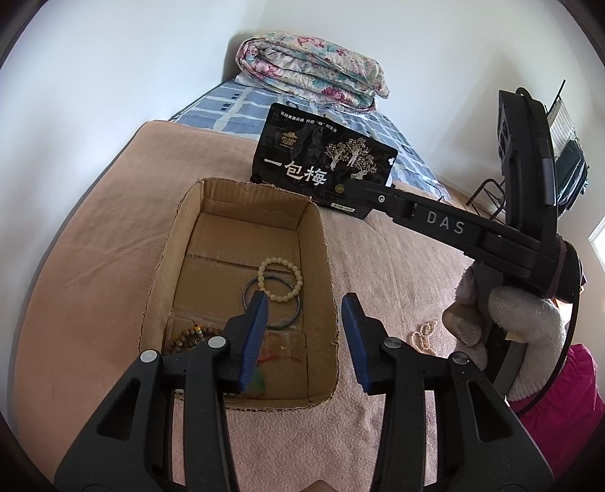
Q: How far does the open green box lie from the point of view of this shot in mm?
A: I can't tell, because I don't see any open green box.
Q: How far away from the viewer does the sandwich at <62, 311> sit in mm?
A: This image doesn't seem to have a sandwich in it.
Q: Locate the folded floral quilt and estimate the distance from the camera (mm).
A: <310, 75>, 889mm
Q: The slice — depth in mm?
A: I don't see any slice in this image.
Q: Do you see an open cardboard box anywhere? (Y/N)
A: Y
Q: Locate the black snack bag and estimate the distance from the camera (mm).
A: <321, 168>, 388mm
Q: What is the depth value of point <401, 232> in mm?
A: 465mm
